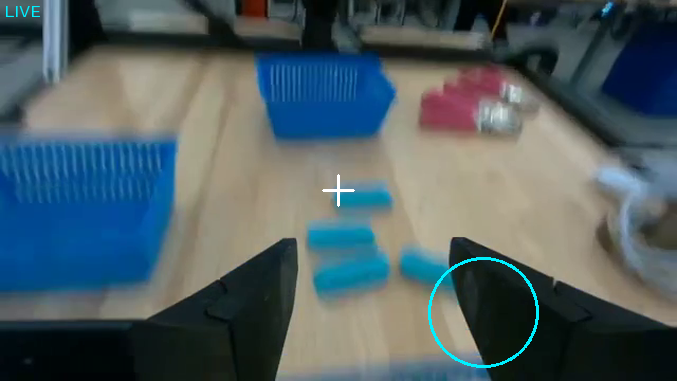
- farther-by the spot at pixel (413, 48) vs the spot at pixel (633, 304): 35.2 cm
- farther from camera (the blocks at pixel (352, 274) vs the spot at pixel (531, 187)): The spot at pixel (531, 187)
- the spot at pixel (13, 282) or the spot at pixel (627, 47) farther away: The spot at pixel (627, 47)
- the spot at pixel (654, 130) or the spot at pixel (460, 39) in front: The spot at pixel (460, 39)
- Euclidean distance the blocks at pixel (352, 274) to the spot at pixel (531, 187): 23.8 cm
